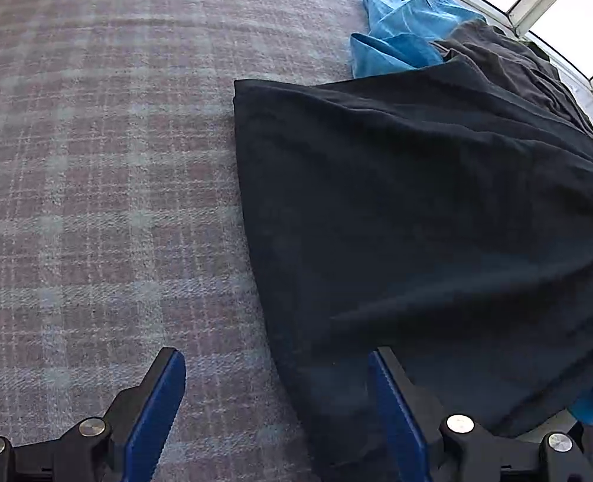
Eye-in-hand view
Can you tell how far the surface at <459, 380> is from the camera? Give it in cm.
Roughly 17.4 cm.
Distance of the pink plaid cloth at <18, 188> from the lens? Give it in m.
Roughly 0.150 m.
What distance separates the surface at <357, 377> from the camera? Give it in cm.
Roughly 15.6 cm.
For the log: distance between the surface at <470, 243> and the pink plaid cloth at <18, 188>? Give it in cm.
Roughly 26.0 cm.
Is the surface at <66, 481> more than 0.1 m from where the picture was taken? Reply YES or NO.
NO.
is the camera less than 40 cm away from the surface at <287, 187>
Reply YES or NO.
YES.
